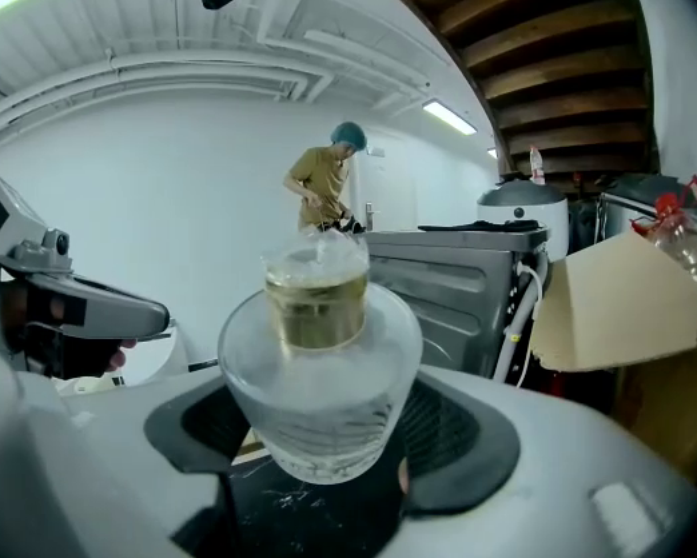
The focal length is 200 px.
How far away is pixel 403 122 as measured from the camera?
249.9 centimetres

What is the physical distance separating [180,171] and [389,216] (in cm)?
235.5

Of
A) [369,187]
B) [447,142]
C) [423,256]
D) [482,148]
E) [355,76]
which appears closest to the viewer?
[423,256]

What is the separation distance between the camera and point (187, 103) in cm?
102.9

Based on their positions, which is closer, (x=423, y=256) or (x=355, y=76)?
(x=423, y=256)

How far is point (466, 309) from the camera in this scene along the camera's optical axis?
0.393 metres

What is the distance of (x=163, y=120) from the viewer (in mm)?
960

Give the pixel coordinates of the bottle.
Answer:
(322,383)

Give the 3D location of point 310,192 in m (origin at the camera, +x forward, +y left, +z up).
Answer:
(1.167, 0.231, 0.537)

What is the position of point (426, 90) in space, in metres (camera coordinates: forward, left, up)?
(1.840, -1.051, 2.296)

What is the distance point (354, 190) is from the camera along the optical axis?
7.191ft

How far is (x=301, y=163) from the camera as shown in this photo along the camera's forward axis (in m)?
1.136

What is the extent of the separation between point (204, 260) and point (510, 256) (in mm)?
1873

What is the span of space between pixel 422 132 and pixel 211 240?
3438 millimetres

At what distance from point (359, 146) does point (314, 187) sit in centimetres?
39.8

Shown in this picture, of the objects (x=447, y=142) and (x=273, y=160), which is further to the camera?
(x=447, y=142)

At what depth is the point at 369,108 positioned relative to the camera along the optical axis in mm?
2115

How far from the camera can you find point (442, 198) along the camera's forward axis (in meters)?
3.216
